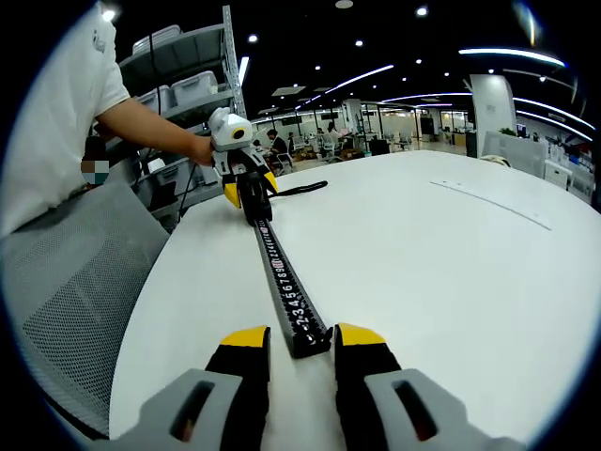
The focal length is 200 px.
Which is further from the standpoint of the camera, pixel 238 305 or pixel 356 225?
pixel 356 225

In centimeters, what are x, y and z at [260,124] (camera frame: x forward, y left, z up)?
(543.3, 134.6, 334.5)

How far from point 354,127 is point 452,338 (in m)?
6.258

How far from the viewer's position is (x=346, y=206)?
326mm

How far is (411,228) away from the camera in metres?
0.223

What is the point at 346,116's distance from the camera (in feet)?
17.548

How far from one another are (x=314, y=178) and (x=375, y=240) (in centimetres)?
37.6

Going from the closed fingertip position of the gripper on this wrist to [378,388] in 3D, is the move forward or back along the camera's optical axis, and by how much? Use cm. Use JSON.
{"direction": "back", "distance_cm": 7.5}

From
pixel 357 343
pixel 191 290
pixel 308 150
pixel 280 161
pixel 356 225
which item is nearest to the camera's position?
pixel 357 343

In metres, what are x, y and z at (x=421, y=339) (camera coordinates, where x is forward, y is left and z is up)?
(0.100, -0.077, -0.071)

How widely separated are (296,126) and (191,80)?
5.304 m

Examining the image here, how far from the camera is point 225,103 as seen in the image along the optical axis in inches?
40.89

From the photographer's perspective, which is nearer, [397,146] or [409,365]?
[409,365]

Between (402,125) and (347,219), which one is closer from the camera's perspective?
(347,219)

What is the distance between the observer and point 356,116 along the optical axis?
205.26 inches

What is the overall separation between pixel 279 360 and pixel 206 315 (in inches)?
3.45

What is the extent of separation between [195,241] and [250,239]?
119mm

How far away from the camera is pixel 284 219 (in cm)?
32.4

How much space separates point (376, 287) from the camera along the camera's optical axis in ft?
0.511

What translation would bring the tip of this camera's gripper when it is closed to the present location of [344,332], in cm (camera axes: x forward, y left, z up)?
(-3.1, -1.7, 0.9)

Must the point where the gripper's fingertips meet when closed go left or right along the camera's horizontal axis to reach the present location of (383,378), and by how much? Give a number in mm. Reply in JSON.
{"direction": "right", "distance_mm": 26}

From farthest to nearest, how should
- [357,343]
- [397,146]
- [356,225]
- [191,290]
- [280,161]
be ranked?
[397,146]
[280,161]
[356,225]
[191,290]
[357,343]

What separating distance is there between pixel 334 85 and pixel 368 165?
5.844 meters

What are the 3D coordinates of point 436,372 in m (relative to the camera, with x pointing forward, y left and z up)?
(0.076, -0.079, -0.084)

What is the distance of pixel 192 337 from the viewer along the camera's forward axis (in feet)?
0.437

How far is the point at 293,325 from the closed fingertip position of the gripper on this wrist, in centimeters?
1.2

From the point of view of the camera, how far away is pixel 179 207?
988mm
